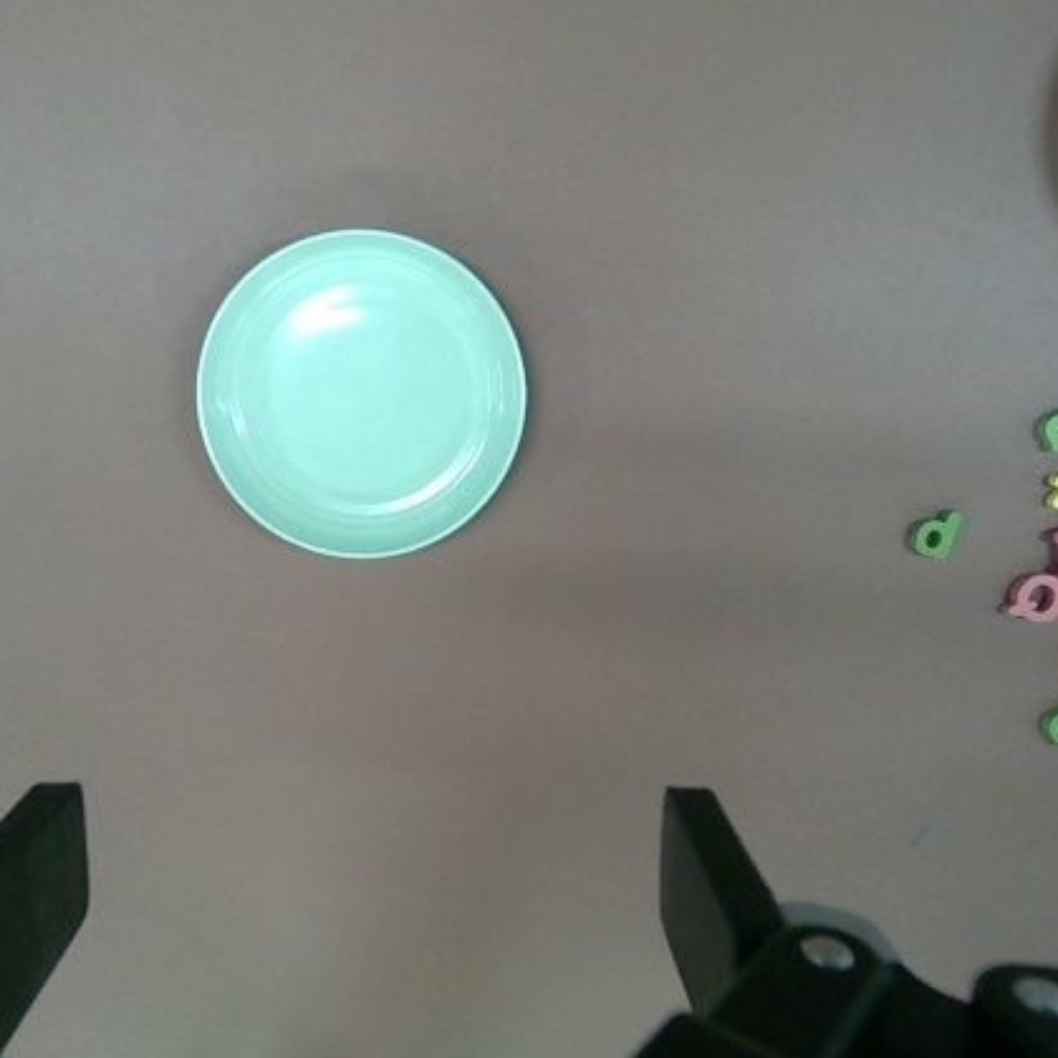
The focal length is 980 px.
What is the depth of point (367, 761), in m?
0.661
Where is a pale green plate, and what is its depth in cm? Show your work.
Pixel: (362, 392)
Endpoints: (195, 395), (526, 395)
Apparent size = 526 - 195 = 331 px
Actual size ≈ 20.2 cm
Distance = focal length * actual size / apparent size = 980 * 20.2 / 331 = 59.8 cm
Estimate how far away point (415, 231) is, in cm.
60.6
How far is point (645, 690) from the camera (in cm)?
65.5
